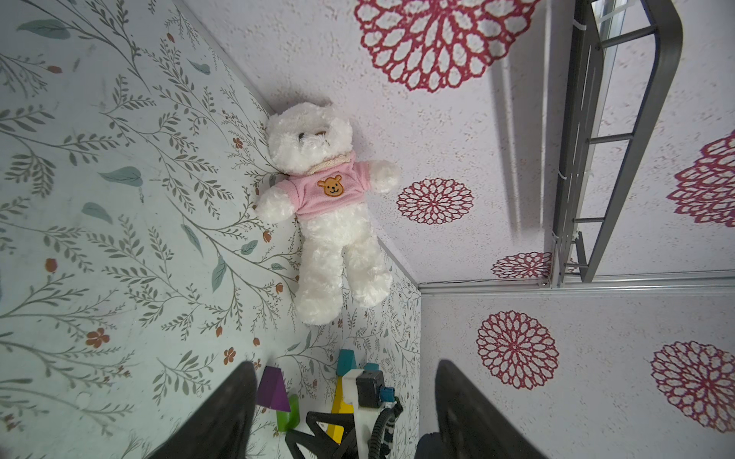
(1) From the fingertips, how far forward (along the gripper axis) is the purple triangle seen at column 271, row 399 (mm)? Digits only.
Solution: 127
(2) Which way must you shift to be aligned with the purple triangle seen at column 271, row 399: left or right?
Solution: left
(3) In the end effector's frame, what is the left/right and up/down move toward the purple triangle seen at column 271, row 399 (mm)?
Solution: left 94, down 227
